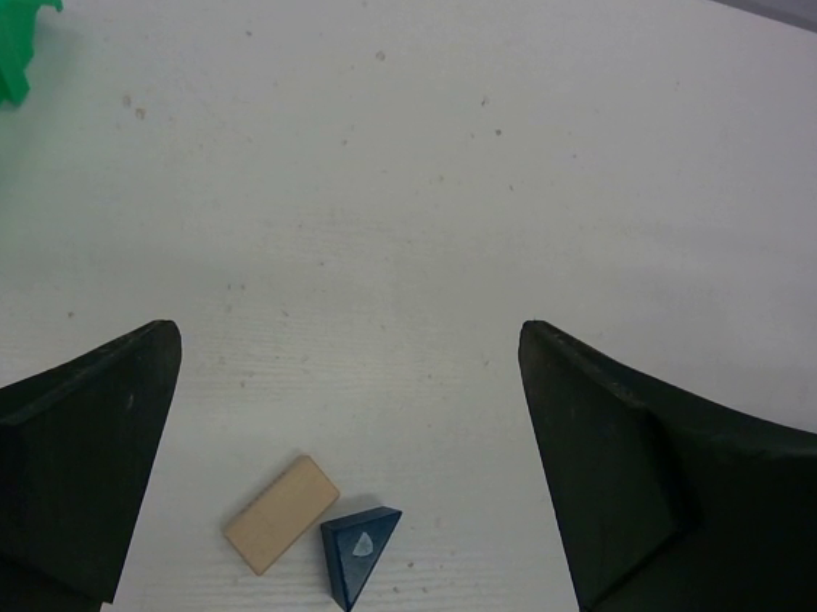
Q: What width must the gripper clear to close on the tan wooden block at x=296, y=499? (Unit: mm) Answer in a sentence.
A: To fit around the tan wooden block at x=296, y=499, the fingers should spread 30 millimeters.
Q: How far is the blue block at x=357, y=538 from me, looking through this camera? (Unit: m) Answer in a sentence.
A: Measured from the camera, the blue block at x=357, y=538 is 0.298 meters away.
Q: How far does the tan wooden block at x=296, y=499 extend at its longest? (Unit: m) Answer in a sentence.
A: Taking its longest dimension, the tan wooden block at x=296, y=499 measures about 0.058 meters.
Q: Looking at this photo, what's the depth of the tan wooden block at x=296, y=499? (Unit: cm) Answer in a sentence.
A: From where the picture was taken, the tan wooden block at x=296, y=499 is about 30.8 centimeters away.
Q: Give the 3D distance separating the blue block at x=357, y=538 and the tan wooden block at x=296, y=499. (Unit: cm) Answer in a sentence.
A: As the crow flies, the blue block at x=357, y=538 to the tan wooden block at x=296, y=499 is 3.9 centimeters.
